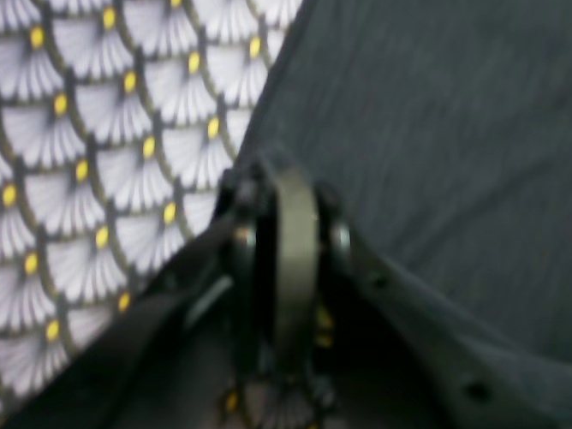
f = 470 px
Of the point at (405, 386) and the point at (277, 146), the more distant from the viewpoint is the point at (277, 146).
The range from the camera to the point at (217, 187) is 7.7 inches.
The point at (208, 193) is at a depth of 7.7 inches.
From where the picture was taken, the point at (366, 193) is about 8.3 inches away.
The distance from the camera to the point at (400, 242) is 8.4 inches.
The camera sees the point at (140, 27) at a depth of 7.7 inches.
